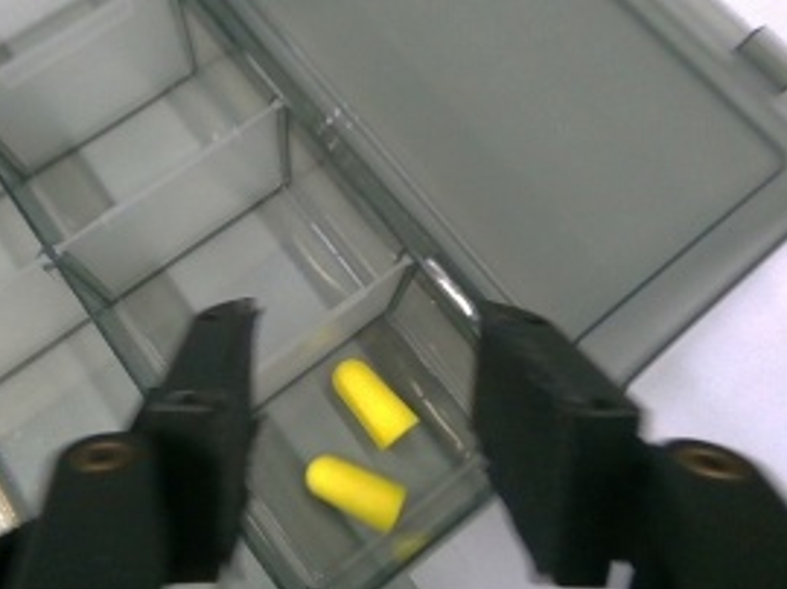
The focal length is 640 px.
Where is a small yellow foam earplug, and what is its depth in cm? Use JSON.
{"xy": [386, 415], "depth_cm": 16.1}
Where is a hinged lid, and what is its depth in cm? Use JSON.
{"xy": [604, 141], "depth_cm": 19.0}
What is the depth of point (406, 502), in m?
0.165
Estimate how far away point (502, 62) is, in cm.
19.8
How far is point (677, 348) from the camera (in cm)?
17.7
